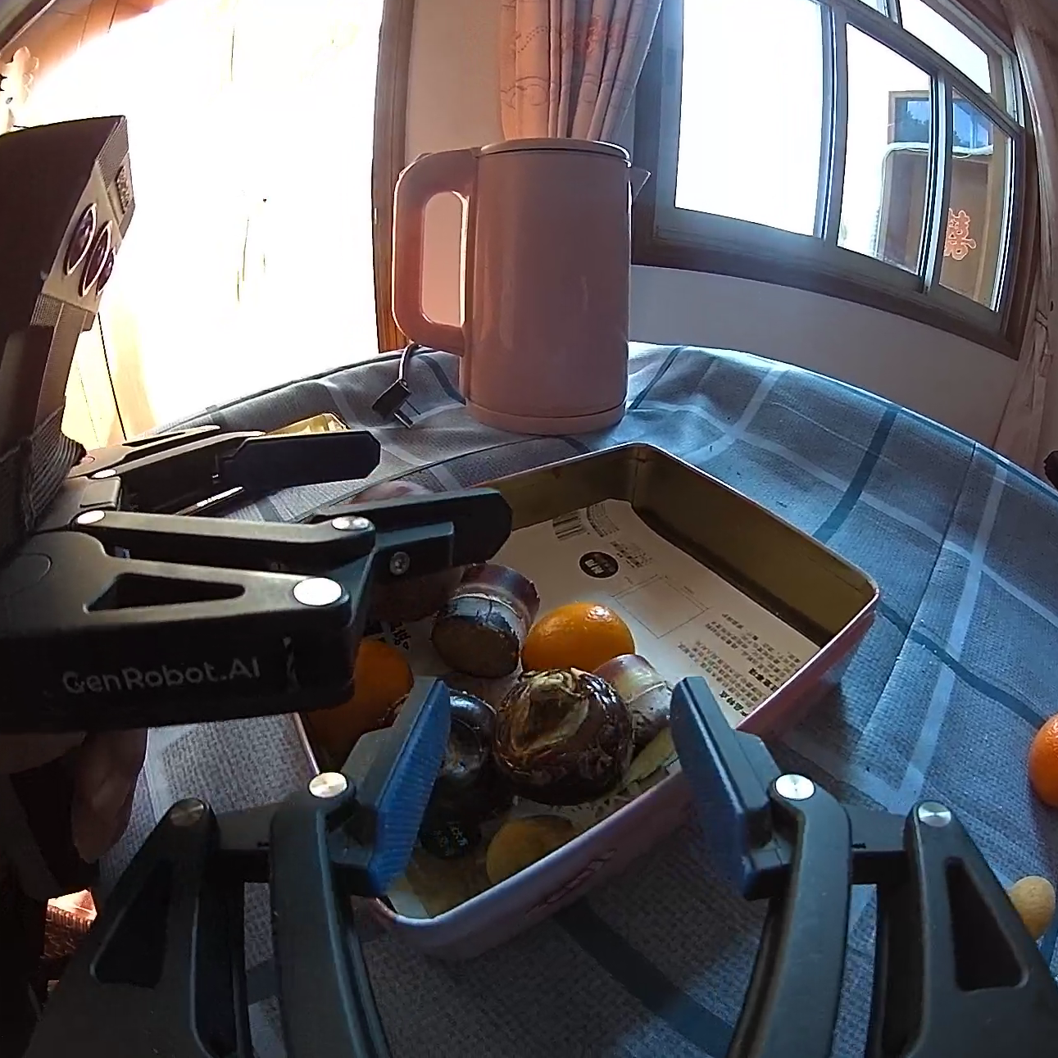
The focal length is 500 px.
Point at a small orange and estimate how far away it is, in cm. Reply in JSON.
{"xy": [576, 634], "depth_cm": 16.7}
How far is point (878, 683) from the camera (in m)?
0.19
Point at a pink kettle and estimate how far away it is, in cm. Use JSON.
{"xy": [540, 342], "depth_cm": 34.8}
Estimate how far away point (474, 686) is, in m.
0.18
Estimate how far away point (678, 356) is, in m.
0.43
